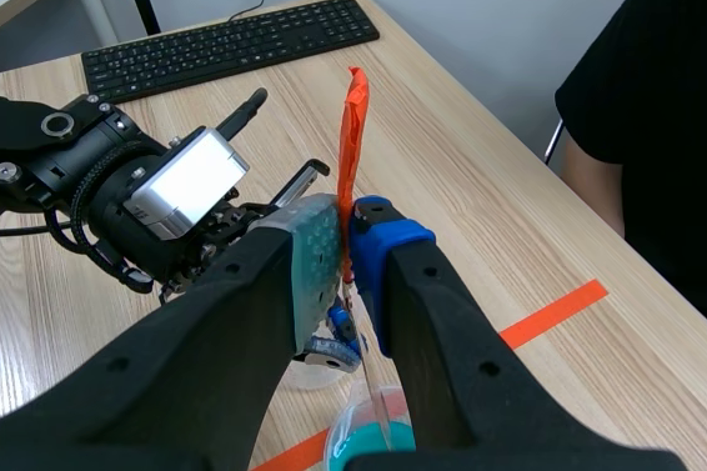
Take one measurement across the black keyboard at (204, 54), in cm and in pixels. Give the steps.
Physical size ≈ 41.6 cm
Edge pixels: (88, 81), (366, 17)
Size in the image = √((366 − 88)² + (81 − 17)²) = 285 px
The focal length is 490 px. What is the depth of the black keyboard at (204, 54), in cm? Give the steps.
Depth = focal length × physical size ÷ size in the image = 490 × 41.6 ÷ 285 = 71.5 cm
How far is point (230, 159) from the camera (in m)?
0.207
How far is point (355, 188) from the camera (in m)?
0.576
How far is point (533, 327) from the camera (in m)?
0.465
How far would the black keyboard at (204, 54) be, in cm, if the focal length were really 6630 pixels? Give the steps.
Depth = focal length × physical size ÷ size in the image = 6630 × 41.6 ÷ 285 = 967.7 cm
